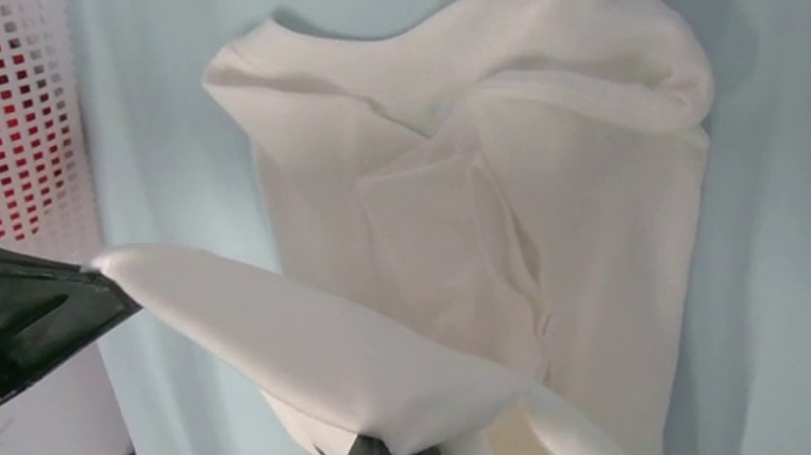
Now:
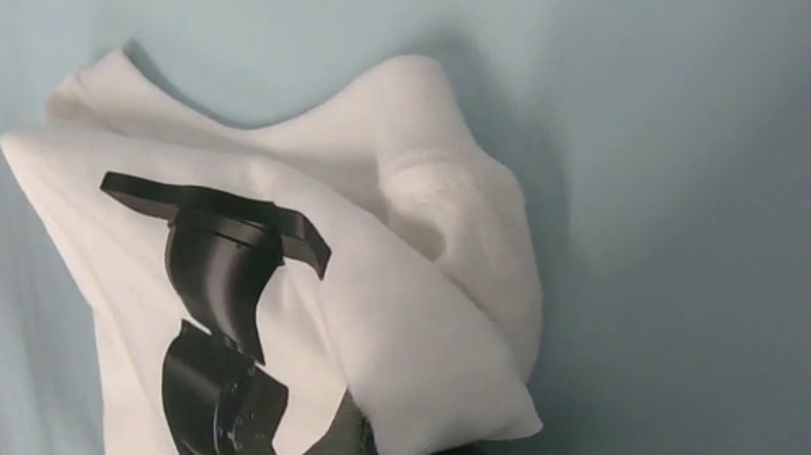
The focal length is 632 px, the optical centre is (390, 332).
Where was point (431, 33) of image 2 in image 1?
out of view
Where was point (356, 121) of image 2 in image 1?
out of view
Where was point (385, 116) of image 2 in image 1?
out of view
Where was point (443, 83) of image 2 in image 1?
out of view
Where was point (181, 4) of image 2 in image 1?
out of view
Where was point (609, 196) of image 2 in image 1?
out of view
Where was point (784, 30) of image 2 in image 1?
out of view
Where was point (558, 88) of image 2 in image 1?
out of view
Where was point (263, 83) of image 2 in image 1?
out of view
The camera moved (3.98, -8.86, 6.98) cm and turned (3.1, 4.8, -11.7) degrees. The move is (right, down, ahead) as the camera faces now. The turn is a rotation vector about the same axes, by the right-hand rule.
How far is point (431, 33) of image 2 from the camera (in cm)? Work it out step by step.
Same point in image 1: out of view, so can't triangulate
Estimated depth ≈ 14.5 cm
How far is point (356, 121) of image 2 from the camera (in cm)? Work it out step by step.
Same point in image 1: out of view, so can't triangulate
Estimated depth ≈ 14.9 cm
